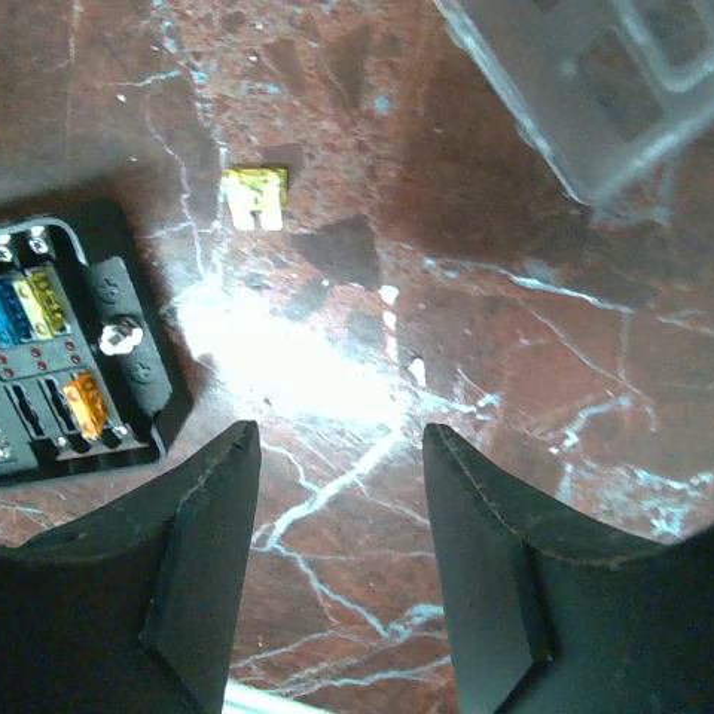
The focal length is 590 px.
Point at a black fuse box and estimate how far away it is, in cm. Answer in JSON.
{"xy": [31, 323], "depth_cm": 17.2}
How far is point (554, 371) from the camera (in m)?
0.202
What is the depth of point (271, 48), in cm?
16.6
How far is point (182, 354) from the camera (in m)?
0.210
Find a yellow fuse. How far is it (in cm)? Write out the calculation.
Pixel: (84, 400)
Edge pixels: (75, 380), (100, 434)
Apparent size = sqrt((100 - 75)^2 + (434 - 380)^2) = 60 px
Physical size: about 1.9 cm
Depth = focal length * physical size / apparent size = 590 * 1.9 / 60 = 18.7 cm
